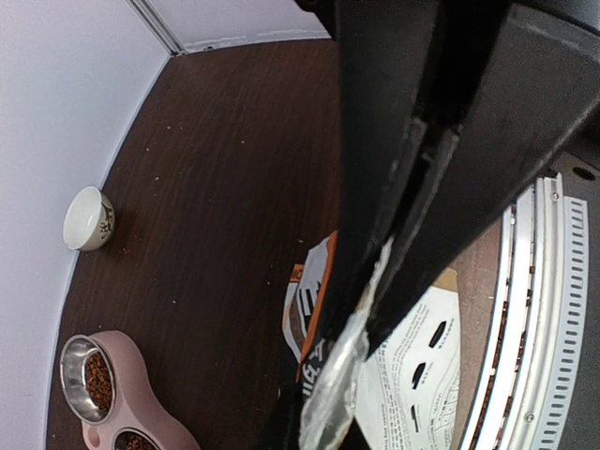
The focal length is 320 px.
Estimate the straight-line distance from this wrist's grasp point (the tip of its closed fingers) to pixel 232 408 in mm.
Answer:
330

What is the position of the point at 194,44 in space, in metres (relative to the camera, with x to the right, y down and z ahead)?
(-0.275, -0.459, 0.634)

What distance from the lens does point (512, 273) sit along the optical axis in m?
0.321

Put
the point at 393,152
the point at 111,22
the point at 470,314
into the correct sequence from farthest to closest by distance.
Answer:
the point at 111,22 → the point at 470,314 → the point at 393,152

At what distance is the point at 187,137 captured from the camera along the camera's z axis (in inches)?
20.58

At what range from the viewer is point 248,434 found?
34.2 cm

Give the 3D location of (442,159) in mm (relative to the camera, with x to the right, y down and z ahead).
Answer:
(22, -13, 49)

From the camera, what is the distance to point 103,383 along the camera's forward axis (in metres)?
0.372

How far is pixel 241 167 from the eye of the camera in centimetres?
46.5

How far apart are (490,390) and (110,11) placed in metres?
0.936

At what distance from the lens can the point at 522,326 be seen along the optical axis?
0.299 meters

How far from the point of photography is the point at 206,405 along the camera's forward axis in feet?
1.202

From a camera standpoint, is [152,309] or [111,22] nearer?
[152,309]

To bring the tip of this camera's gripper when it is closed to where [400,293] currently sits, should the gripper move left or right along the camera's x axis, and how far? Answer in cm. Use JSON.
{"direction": "right", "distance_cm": 1.7}

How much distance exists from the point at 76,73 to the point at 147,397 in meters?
0.608

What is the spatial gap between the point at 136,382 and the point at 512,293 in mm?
511

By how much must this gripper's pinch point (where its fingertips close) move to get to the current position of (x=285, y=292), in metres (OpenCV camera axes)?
(-0.030, 0.018, 0.295)

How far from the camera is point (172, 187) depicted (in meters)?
0.494

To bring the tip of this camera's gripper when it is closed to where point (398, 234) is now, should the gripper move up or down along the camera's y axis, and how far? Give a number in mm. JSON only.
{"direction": "up", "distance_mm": 53}

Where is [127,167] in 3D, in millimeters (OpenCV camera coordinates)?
(-358, -134, 548)

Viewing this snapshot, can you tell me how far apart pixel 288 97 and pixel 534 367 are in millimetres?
525

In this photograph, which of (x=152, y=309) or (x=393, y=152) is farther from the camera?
(x=152, y=309)

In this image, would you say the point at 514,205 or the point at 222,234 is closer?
the point at 514,205

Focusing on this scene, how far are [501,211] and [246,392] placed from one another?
390mm

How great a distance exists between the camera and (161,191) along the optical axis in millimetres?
498

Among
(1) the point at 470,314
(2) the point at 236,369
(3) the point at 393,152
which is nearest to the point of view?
(3) the point at 393,152

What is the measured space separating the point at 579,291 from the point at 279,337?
1.256 feet
